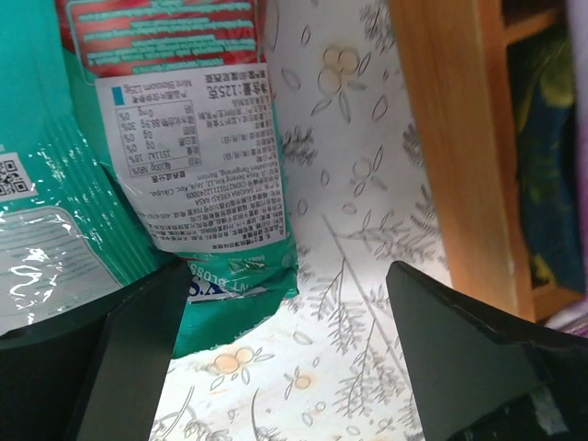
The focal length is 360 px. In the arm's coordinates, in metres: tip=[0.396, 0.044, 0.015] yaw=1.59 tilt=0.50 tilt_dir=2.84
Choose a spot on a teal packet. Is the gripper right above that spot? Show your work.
Teal packet: pixel (170, 82)
Spot straight below the gripper: (286, 270)
Error right in the picture ≈ -0.035 m
Error up in the picture ≈ 0.074 m
Picture right, in the arm's axes = (cos(yaw), sin(yaw)) = (cos(1.59), sin(1.59)) = (-0.019, 1.000)
Picture up, in the arm's axes = (-sin(yaw), cos(yaw)) = (-1.000, -0.019)
Move = error right × picture right + error up × picture up = -0.035 × (-0.019, 1.000) + 0.074 × (-1.000, -0.019) = (-0.073, -0.036) m
Goal = tip + move = (0.396, 0.044) + (-0.073, -0.036) = (0.323, 0.008) m
Distance to move = √((-0.073)² + (-0.036)²) = 0.081 m
Lined up (within 0.02 m)? 0.081 ≥ 0.02, so no
